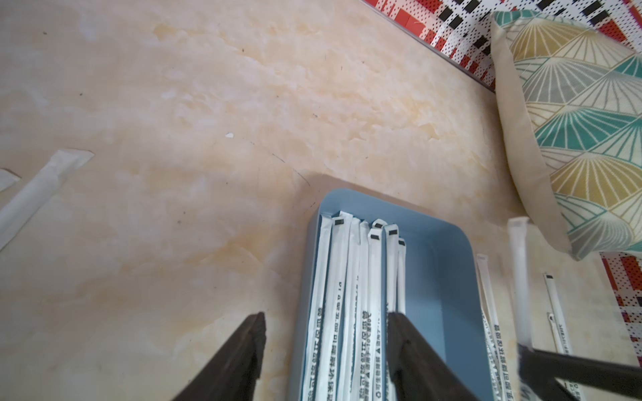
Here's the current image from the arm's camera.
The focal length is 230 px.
From the viewpoint of this photo, the storage box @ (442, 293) is 10.0in away.
From the hand's current position, the storage box is to the right.
